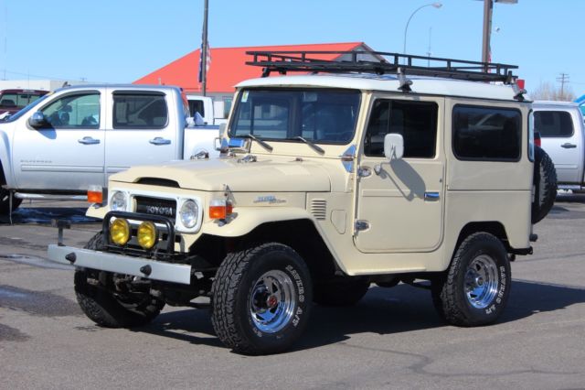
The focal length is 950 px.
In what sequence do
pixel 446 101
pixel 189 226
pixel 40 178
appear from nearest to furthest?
pixel 189 226
pixel 446 101
pixel 40 178

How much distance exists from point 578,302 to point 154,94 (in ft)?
24.8

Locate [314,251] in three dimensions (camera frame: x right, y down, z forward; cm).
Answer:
(18, 44, 748)

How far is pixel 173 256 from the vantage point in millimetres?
6754

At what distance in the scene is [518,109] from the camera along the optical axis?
28.9ft

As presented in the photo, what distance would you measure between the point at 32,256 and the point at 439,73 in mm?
5648

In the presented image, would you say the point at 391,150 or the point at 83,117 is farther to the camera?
the point at 83,117

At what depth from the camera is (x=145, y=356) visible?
6.80 metres

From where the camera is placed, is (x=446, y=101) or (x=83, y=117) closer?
(x=446, y=101)

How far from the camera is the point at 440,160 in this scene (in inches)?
319

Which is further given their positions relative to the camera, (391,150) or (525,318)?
(525,318)

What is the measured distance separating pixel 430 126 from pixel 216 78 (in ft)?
205

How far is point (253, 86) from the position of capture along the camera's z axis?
8.37 m

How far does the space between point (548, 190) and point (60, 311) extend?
4.73m

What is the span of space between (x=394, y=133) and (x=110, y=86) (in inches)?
308

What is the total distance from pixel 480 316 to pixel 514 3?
2184 centimetres

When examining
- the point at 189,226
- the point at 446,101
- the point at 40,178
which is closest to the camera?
the point at 189,226

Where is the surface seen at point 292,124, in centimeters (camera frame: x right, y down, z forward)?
(0, -58, 792)

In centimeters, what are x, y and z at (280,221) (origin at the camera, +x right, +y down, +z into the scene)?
(-9, 19, 692)

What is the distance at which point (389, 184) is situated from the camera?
7.72m

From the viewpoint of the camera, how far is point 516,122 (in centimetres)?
879

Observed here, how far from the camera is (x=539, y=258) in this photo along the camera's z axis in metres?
13.3

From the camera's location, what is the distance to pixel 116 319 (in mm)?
7672
